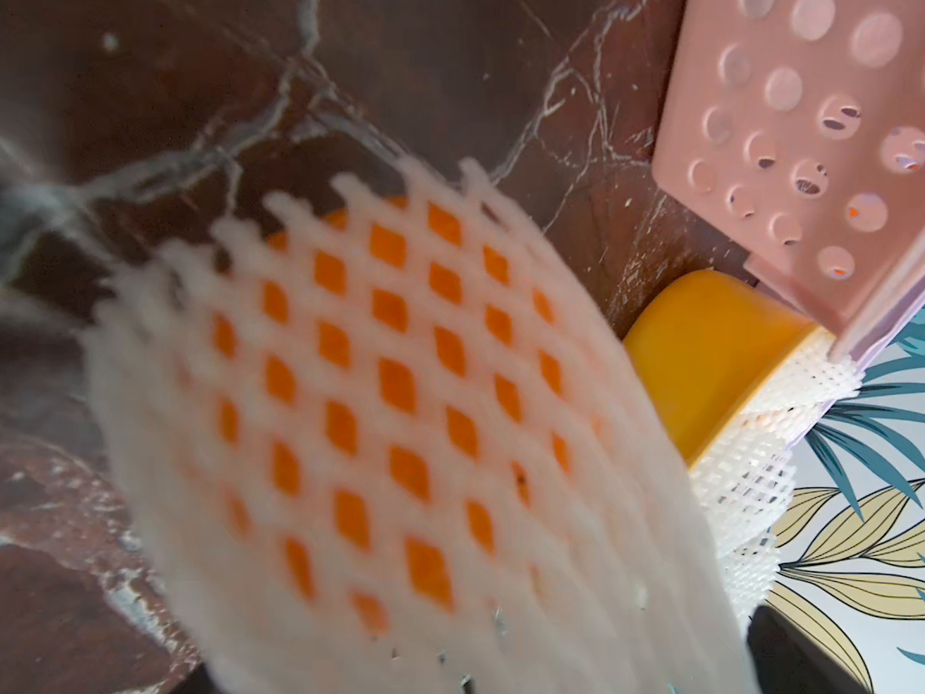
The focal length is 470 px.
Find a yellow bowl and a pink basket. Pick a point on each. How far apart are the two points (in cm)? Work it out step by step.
Yellow bowl: at (715, 335), depth ≈ 20.8 cm
Pink basket: at (884, 76), depth ≈ 9.6 cm
Offset in the image plane ≈ 4.6 cm
Depth offset = 20.8 - 9.6 = 11.2 cm
Straight-line distance = sqrt(offset in the image plane^2 + depth offset^2) = sqrt(4.6^2 + 11.2^2) = 12.1 cm
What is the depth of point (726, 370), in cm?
20.0
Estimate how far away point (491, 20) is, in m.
0.099
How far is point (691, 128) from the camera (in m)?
0.142
